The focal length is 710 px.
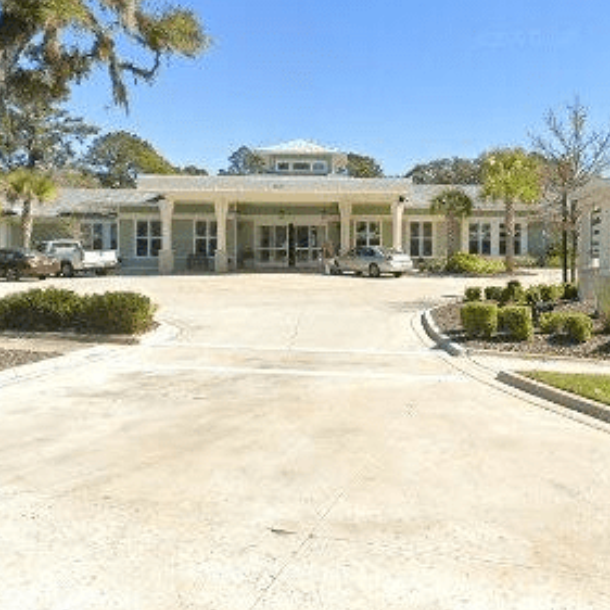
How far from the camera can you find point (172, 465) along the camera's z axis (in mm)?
6734

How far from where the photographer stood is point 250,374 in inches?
436

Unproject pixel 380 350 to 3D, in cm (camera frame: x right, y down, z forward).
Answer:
(146, 82, 1310)

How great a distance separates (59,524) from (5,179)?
104ft

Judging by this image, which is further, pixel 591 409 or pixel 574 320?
pixel 574 320

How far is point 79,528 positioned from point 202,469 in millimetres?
1351

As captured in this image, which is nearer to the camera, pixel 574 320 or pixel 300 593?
pixel 300 593

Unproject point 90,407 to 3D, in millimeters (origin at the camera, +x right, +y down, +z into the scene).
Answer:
(-2411, 1161, 9269)

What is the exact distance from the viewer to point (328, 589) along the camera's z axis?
424 centimetres

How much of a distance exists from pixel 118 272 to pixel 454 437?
30517 millimetres

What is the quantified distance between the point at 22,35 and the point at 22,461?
10.5m

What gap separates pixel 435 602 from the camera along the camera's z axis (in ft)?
13.1

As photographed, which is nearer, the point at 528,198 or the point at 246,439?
the point at 246,439

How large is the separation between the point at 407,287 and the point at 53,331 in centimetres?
1334

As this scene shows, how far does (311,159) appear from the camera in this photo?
137 feet

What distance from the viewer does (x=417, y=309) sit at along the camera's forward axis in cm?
1906

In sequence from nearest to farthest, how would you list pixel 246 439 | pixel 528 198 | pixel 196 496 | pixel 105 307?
pixel 196 496 → pixel 246 439 → pixel 105 307 → pixel 528 198

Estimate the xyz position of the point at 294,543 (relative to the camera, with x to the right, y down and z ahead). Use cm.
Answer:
(-2, 154, 490)

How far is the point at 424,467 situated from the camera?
635 centimetres

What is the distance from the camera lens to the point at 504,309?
531 inches

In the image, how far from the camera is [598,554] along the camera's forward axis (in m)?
4.43

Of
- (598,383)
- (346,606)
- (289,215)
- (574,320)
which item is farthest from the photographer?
(289,215)

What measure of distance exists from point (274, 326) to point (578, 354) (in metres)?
6.98
